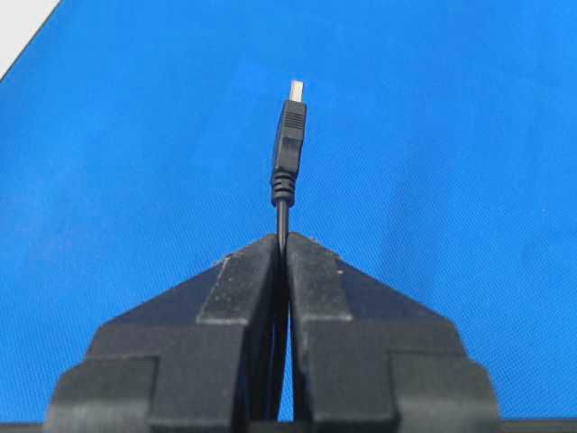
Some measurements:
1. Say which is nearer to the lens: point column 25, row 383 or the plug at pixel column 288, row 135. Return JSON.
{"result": "plug at pixel column 288, row 135"}
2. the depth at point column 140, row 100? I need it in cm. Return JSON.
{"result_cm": 28.0}
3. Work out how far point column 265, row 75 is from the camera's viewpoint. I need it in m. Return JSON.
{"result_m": 0.293}
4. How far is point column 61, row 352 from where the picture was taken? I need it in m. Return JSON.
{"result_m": 0.221}
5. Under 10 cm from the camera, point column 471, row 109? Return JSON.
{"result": false}
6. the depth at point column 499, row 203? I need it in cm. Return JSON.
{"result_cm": 26.6}
